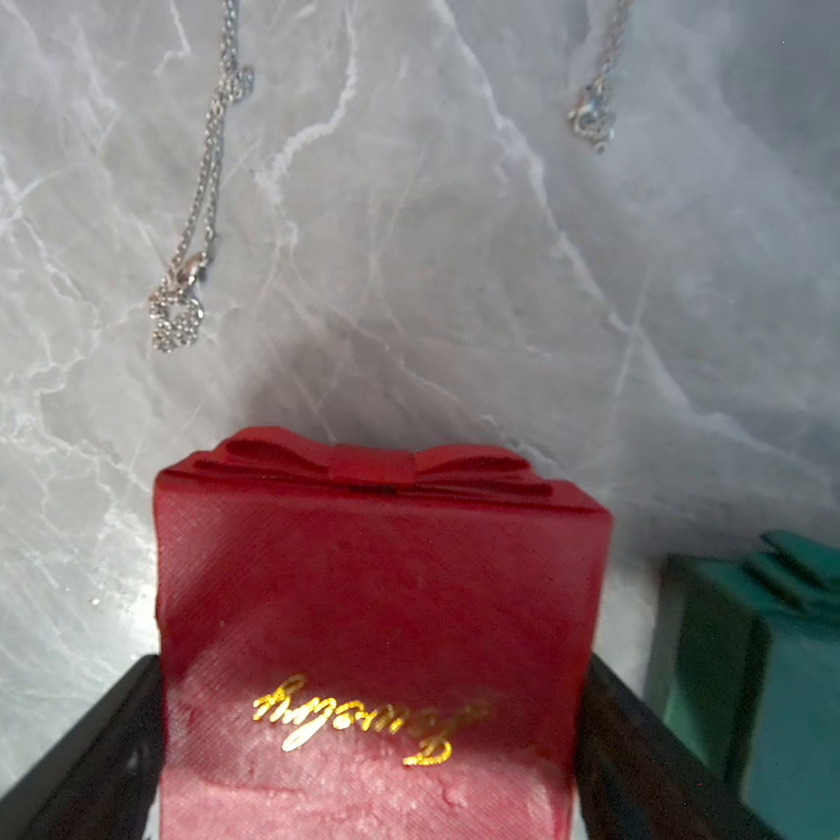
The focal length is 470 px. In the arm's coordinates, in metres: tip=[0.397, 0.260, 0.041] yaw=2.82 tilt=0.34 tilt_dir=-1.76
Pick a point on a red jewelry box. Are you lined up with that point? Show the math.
Red jewelry box: at (379, 590)
Where the gripper would land: (370, 678)
Error right in the image ~ 0.001 m
Error up in the image ~ 0.022 m
Image right, in the arm's axes = (cos(yaw), sin(yaw)) = (cos(2.82), sin(2.82)) = (-0.949, 0.316)
Image up, in the arm's axes = (-sin(yaw), cos(yaw)) = (-0.316, -0.949)
Move = error right * image right + error up * image up = 0.001 * (-0.949, 0.316) + 0.022 * (-0.316, -0.949) = (-0.008, -0.021) m
New position = tip + move = (0.397, 0.260) + (-0.008, -0.021) = (0.389, 0.239) m
Length of the move = sqrt((-0.008)**2 + (-0.021)**2) = 0.022 m
Lined up (within 0.02 m)? 0.022 >= 0.02, so no
